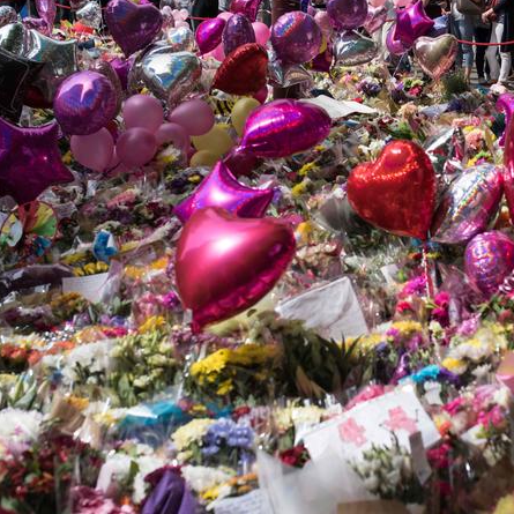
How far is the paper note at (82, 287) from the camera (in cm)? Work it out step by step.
Edges: (61, 285), (107, 279)
Actual size ~ 21.2 cm
Size in pixels = sqrt((107 - 61)**2 + (285 - 279)**2) = 46 px
Focal length ~ 860 px
Distance = focal length * actual size / size in pixels = 860 * 21.2 / 46 = 396.3 cm
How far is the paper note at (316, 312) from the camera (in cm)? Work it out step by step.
Edges: (279, 316), (354, 289)
Actual size ~ 30.2 cm
Size in pixels = sqrt((354 - 279)**2 + (316 - 289)**2) = 80 px
Distance = focal length * actual size / size in pixels = 860 * 30.2 / 80 = 324.6 cm
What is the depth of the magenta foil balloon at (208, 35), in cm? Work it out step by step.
Edges: (207, 18), (207, 53)
Actual size ~ 29.6 cm
Size in pixels = 53 - 18 = 35 px
Distance = focal length * actual size / size in pixels = 860 * 29.6 / 35 = 727.3 cm
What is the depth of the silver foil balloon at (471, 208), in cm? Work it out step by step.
Edges: (483, 162), (456, 244)
Actual size ~ 35.7 cm
Size in pixels = sqrt((483 - 456)**2 + (244 - 162)**2) = 86 px
Distance = focal length * actual size / size in pixels = 860 * 35.7 / 86 = 357.0 cm
